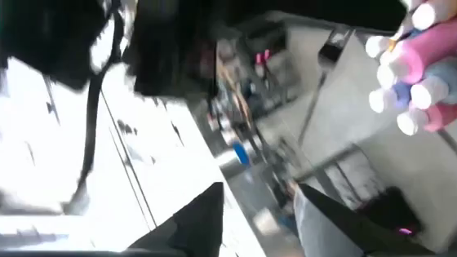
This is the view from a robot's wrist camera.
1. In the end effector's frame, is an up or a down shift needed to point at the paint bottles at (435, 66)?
Up.
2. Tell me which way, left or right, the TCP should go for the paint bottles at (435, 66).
Right.
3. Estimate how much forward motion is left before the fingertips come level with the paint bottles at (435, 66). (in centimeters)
Around 20 centimeters.
